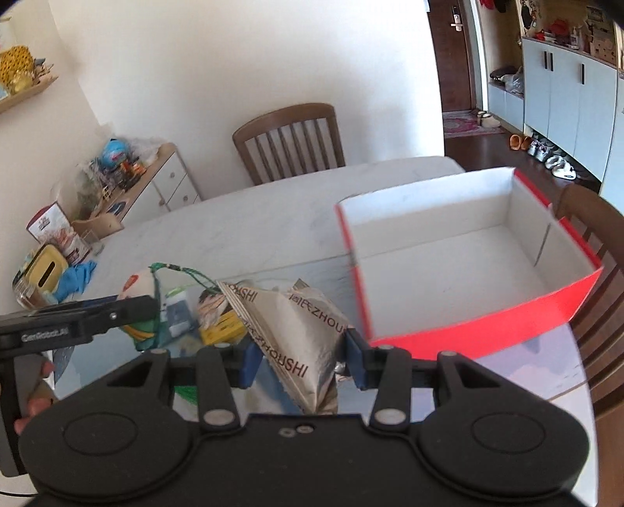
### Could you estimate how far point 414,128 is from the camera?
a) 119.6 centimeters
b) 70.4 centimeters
a) 119.6 centimeters

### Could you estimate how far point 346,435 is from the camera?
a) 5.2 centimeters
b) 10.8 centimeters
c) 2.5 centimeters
a) 5.2 centimeters

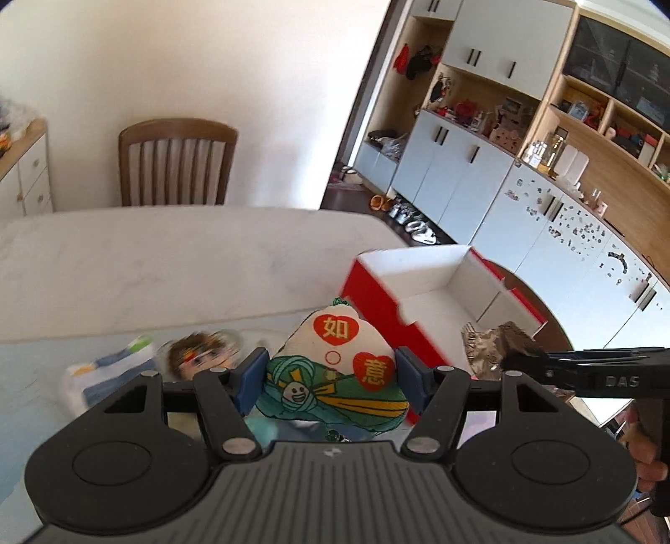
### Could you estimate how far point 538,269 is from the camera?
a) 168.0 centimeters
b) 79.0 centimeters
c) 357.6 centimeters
a) 168.0 centimeters

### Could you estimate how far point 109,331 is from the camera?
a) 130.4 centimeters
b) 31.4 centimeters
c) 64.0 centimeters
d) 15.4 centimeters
b) 31.4 centimeters

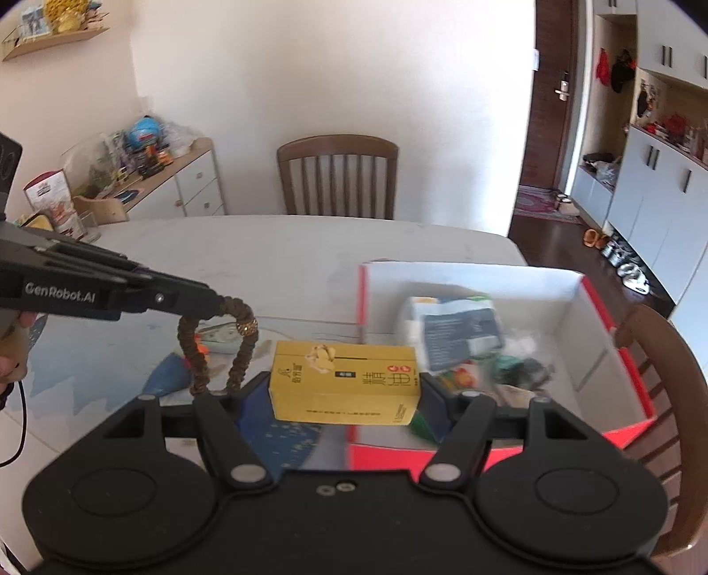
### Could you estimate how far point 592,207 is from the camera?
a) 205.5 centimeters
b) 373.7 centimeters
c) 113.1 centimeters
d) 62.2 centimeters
a) 205.5 centimeters

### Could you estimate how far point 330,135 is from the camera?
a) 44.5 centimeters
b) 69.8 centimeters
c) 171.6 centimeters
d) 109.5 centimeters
d) 109.5 centimeters

